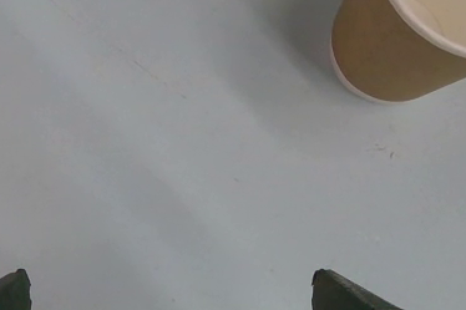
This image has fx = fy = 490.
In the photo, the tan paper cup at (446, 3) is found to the right of the gripper.
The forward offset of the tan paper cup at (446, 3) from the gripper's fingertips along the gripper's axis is 6.7 inches.
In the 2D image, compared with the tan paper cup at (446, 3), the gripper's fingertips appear lower.
